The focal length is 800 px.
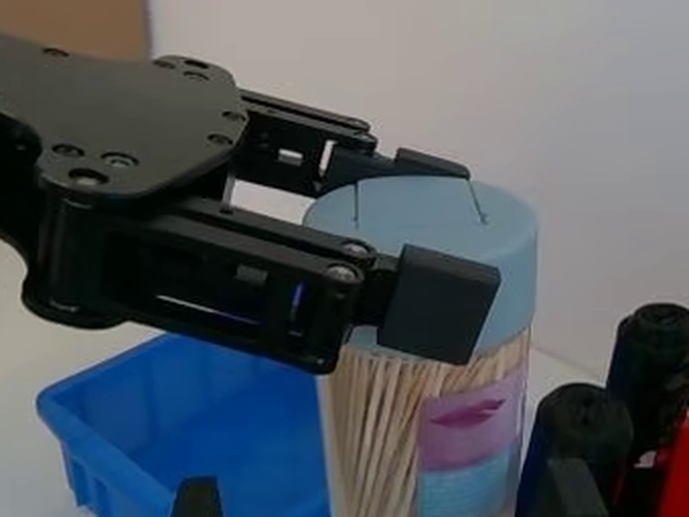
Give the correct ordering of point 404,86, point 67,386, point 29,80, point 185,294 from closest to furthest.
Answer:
1. point 185,294
2. point 29,80
3. point 67,386
4. point 404,86

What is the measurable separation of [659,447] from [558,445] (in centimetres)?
11.3

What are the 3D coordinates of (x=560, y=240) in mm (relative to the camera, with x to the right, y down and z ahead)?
(161, -14, 592)

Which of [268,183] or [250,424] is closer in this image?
[268,183]

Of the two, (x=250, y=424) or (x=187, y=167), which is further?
(x=250, y=424)

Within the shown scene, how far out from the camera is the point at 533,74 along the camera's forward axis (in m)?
0.562

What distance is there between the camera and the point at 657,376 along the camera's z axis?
0.368 metres

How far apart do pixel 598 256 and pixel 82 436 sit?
1.205 ft

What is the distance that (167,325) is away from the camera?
0.436 ft

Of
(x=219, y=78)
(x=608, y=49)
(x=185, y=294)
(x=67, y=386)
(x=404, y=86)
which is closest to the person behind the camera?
(x=185, y=294)

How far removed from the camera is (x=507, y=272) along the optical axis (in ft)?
0.507

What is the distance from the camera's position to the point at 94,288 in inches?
5.10

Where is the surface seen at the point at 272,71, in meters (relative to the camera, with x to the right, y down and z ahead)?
(-0.067, -0.175, 0.748)

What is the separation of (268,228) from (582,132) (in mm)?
460

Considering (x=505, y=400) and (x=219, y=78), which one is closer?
(x=505, y=400)

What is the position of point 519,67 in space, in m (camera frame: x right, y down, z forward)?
(0.126, -0.137, 0.568)

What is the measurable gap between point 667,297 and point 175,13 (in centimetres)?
55.8

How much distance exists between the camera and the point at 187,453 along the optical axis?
515mm

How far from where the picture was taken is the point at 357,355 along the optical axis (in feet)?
0.521

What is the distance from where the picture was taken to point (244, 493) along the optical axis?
491 mm

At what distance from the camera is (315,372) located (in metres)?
0.136

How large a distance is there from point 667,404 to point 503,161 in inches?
10.84

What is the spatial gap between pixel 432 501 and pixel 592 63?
1.402 ft
